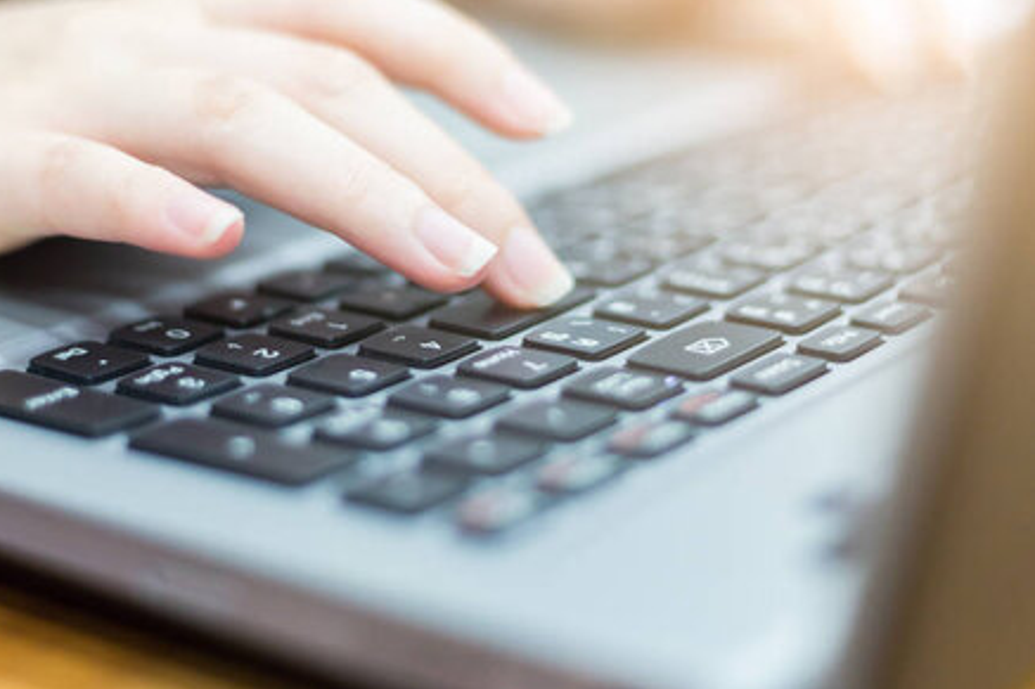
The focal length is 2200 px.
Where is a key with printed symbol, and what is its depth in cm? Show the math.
Position in the image: (242, 451)
Opposite edges: (133, 436), (351, 462)
Span in pixels = √((351 - 133)² + (462 - 436)²) = 220 px
Actual span ≈ 3.4 cm
Depth = focal length × actual span / span in pixels = 2200 × 3.4 / 220 = 34.0 cm
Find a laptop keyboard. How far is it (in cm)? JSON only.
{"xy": [548, 377], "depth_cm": 36.8}
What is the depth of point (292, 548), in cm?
30.9
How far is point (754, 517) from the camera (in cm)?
31.0
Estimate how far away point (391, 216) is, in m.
0.421
